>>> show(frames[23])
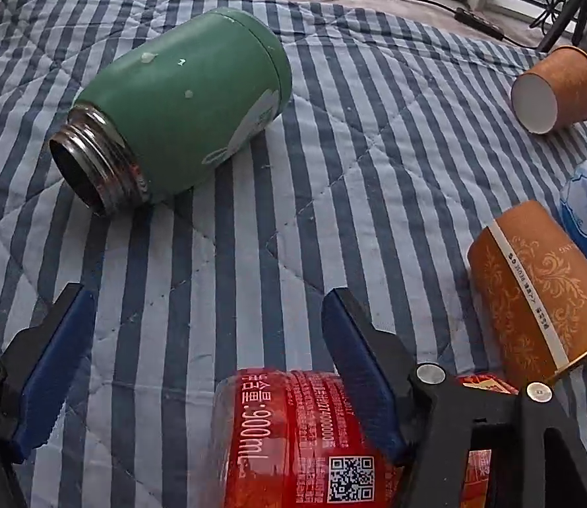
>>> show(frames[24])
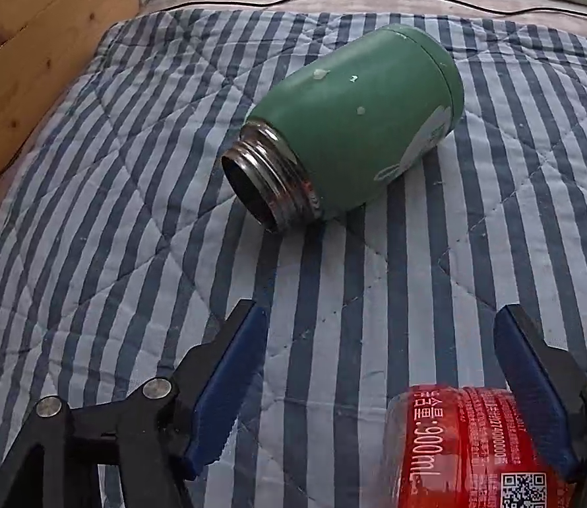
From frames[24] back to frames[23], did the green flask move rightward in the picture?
No
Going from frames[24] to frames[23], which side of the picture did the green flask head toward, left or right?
Left
